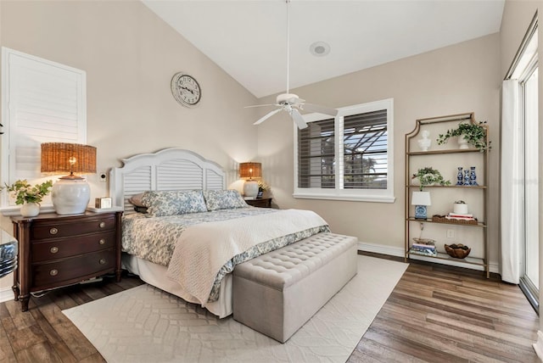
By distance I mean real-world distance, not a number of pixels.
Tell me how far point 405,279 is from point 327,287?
129cm

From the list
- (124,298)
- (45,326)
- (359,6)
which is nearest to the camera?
(45,326)

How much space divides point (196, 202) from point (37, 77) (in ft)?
7.45

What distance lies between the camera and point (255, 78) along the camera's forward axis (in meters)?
5.26

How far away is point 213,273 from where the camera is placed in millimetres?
2109

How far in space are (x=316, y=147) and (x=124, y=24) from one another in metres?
3.57

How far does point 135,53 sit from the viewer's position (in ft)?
12.4

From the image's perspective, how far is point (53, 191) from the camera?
2781mm

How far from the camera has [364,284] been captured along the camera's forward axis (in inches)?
118

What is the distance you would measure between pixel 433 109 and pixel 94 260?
4.77 metres

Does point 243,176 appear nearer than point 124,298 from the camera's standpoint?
No

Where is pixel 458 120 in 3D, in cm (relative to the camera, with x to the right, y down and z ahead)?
(257, -85, 362)

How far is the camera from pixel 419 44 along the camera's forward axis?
12.4 feet

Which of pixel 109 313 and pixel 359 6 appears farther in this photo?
pixel 359 6

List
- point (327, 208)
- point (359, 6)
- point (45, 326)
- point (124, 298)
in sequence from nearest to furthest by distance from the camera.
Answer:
point (45, 326) < point (124, 298) < point (359, 6) < point (327, 208)

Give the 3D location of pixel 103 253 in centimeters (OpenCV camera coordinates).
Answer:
(-189, 80, 295)

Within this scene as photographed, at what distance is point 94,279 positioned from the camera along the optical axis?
318 cm

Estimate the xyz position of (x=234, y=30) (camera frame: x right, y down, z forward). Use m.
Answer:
(-0.58, -2.37, 4.14)

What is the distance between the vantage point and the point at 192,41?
4.50m

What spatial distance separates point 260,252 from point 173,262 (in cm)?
81

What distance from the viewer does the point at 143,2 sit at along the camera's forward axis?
386 centimetres

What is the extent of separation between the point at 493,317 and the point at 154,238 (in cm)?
326
